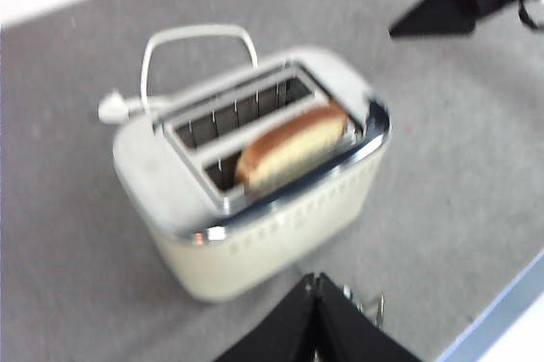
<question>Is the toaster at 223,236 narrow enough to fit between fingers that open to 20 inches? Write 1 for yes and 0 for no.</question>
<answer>1</answer>
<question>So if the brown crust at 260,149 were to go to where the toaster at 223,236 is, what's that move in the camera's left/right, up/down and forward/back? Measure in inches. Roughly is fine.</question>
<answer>left: 1 inch, then down: 3 inches, then forward: 0 inches</answer>
